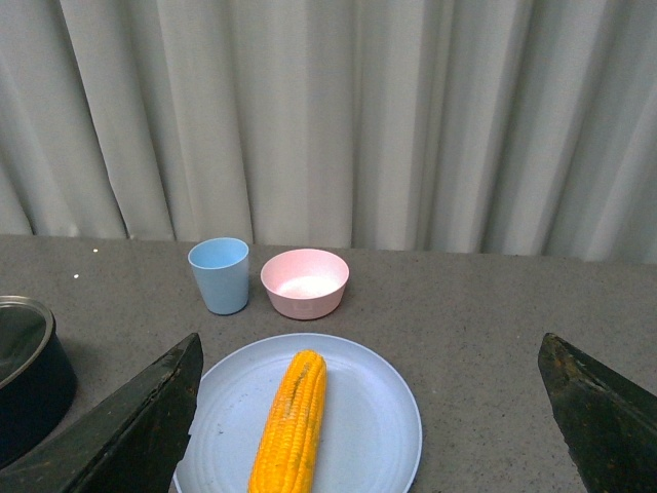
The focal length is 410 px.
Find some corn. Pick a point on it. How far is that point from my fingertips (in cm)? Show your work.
Where the fingertips would meet: at (361, 343), depth ≈ 10.0 cm
Corn: at (283, 466), depth ≈ 31.3 cm
Forward = object depth - fingertip depth = 31.3 - 10.0 = 21.3 cm
Right of the fingertips ≈ -4.3 cm
Down from the fingertips ≈ 14.3 cm
Total distance = sqrt(forward^2 + right^2 + down^2) = sqrt(21.3^2 + (-4.3)^2 + 14.3^2) = 26.0 cm
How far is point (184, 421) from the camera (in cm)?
8.8
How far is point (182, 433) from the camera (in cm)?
8.8
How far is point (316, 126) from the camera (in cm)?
59.8
